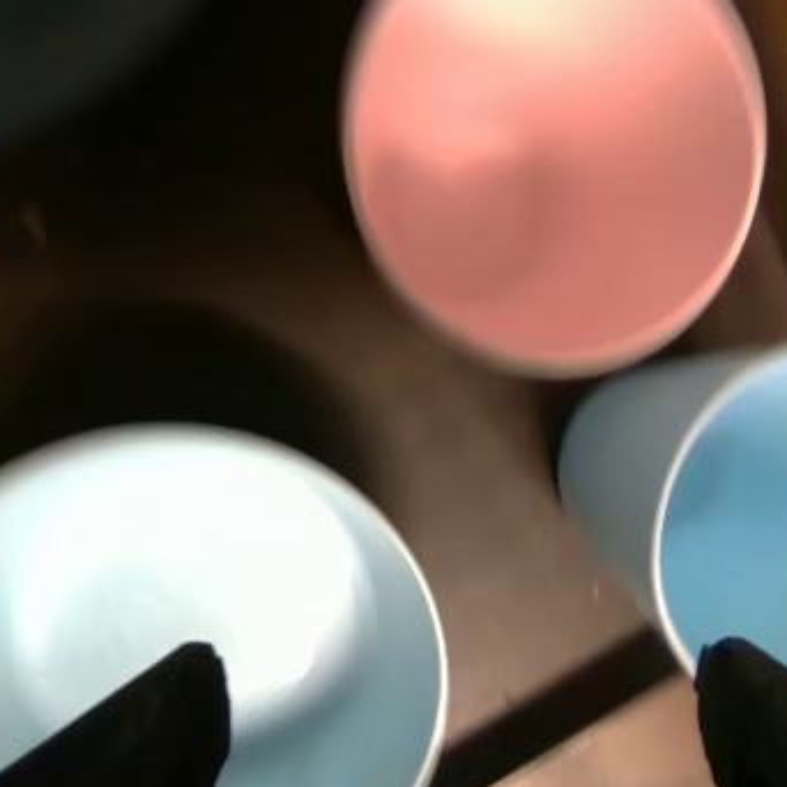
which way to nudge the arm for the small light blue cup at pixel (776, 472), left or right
right
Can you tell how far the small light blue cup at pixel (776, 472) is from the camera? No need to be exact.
19 cm
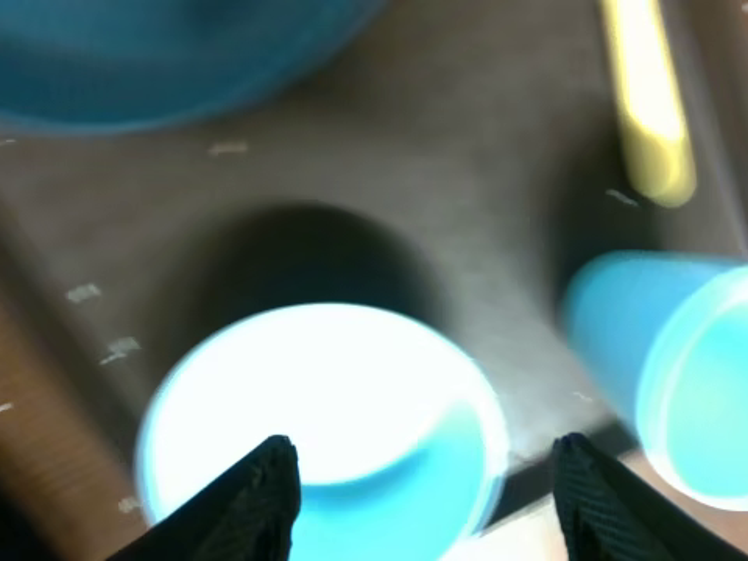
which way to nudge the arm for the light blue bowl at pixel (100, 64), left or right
left
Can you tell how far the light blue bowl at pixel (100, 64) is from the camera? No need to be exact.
17 cm
